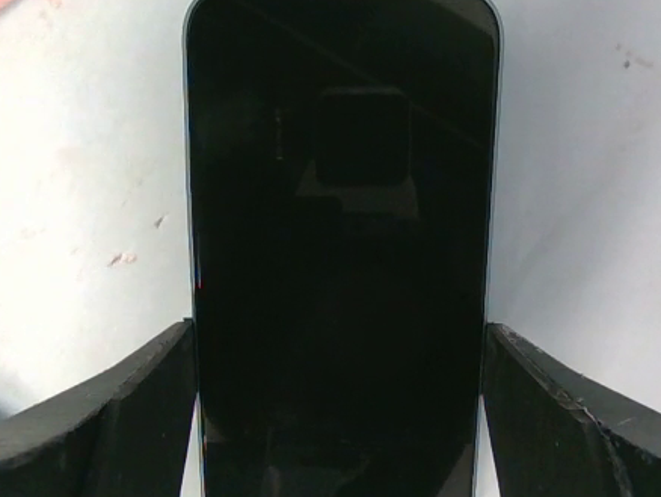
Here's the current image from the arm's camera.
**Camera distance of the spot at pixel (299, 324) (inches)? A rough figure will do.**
6 inches

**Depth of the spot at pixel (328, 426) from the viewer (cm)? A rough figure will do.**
15 centimeters

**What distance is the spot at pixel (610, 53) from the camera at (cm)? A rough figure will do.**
13 centimeters

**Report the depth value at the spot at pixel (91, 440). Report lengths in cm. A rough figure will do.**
8 centimeters

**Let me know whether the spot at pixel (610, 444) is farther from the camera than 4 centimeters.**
Yes

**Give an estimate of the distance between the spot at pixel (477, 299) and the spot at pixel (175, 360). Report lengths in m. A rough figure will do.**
0.07 meters

